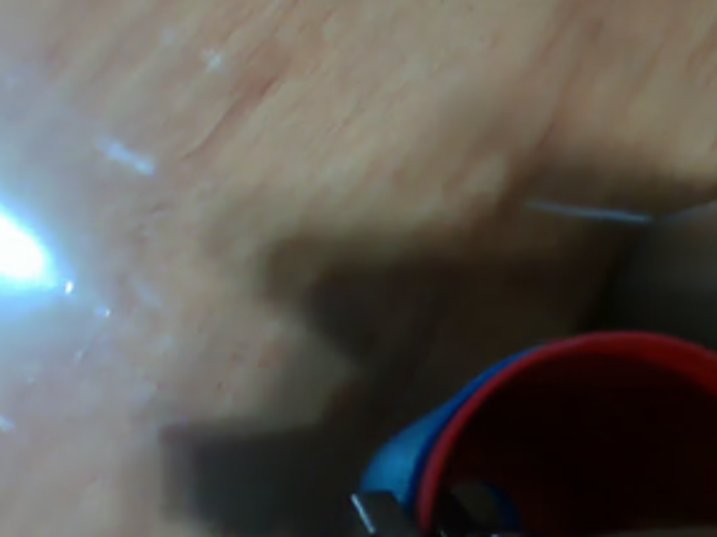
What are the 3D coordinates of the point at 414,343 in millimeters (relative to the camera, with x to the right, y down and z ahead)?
(18, 24, 372)

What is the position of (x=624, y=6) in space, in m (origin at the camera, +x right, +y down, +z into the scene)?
(0.085, -0.085, 0.384)

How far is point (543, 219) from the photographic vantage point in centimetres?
38.0

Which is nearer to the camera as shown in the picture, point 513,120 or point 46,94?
point 46,94

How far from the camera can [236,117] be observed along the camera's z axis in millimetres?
358

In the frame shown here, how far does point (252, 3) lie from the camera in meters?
0.359

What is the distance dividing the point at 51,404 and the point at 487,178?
0.156 meters

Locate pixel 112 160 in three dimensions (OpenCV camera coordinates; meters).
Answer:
(-0.076, -0.034, 0.350)

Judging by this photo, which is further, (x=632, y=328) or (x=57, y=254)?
(x=632, y=328)

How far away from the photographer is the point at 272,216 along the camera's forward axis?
1.185 ft

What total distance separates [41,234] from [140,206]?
3.2 cm

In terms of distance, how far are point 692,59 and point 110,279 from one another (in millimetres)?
202

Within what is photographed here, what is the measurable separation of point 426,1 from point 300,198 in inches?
2.96

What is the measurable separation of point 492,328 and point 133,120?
0.133 meters

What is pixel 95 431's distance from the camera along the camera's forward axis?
1.149ft

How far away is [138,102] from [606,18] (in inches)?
6.06

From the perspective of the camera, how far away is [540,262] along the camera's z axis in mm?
380

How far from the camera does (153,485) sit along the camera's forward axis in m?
0.354

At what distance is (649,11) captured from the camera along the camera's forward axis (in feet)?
1.267

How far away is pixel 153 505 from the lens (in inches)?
13.96
